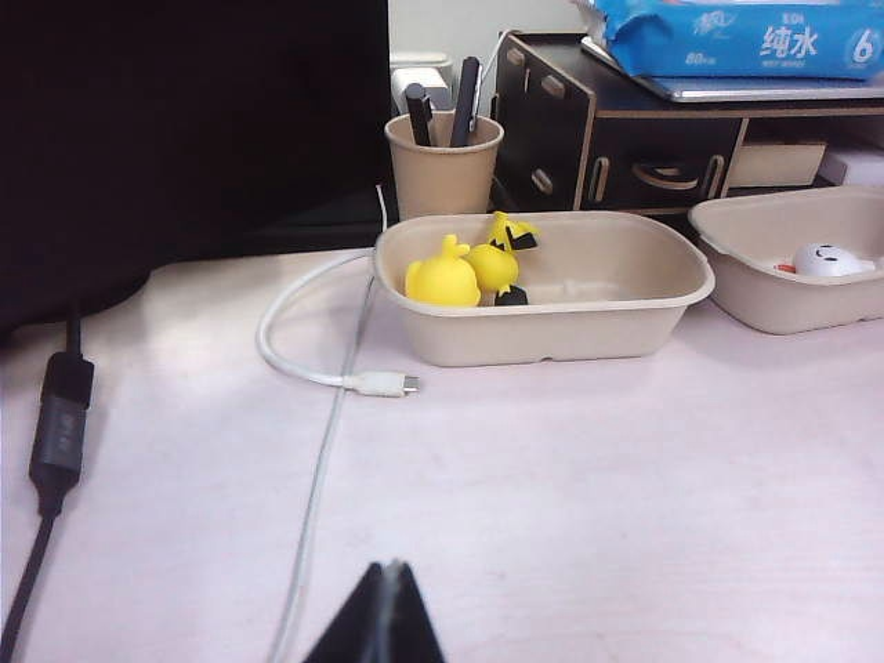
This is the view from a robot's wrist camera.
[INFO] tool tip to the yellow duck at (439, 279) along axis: 24 cm
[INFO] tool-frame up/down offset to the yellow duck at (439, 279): 6 cm down
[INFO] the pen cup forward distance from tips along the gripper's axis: 31 cm
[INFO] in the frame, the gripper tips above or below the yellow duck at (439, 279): below
